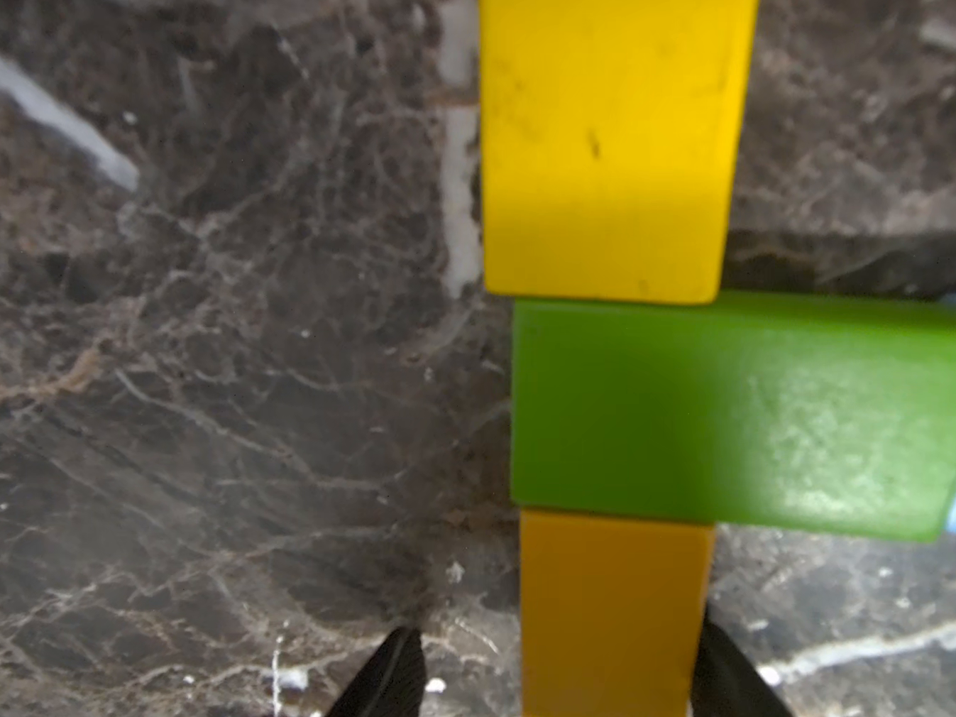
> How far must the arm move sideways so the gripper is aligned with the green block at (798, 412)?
3.2 centimetres to the right
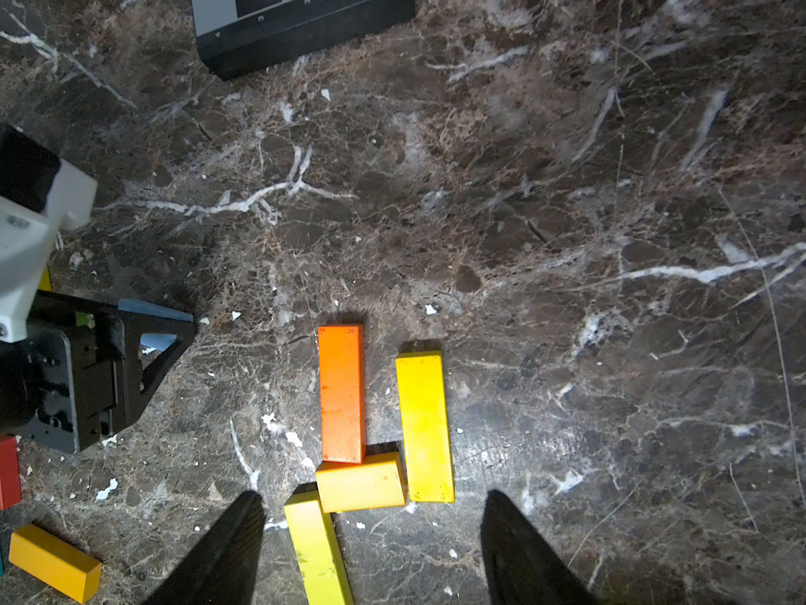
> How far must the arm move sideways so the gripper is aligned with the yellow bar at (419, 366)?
3.1 centimetres to the right
